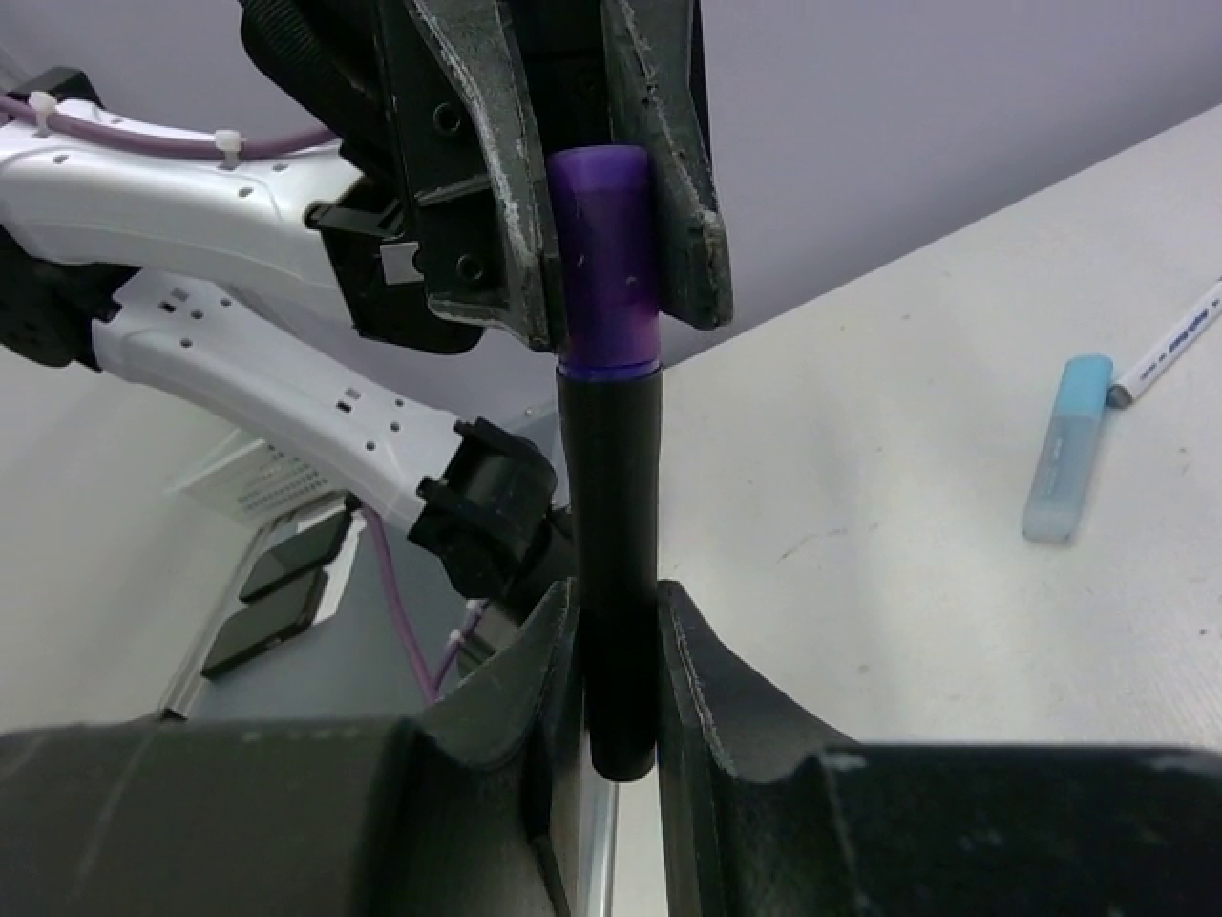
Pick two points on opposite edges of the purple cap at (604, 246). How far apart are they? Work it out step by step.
Physical span: about 3.0 cm
Opposite edges: (598, 146), (613, 378)
Span in pixels = sqrt((613 - 598)^2 + (378 - 146)^2) = 232 px
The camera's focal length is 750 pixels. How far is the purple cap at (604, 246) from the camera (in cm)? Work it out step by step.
Depth = focal length * physical span / span in pixels = 750 * 3.0 / 232 = 9.7 cm
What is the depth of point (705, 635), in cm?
10.8
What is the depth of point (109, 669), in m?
0.820
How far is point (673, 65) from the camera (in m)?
0.105
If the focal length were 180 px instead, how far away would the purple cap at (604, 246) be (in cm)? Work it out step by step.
Depth = focal length * physical span / span in pixels = 180 * 3.0 / 232 = 2.3 cm
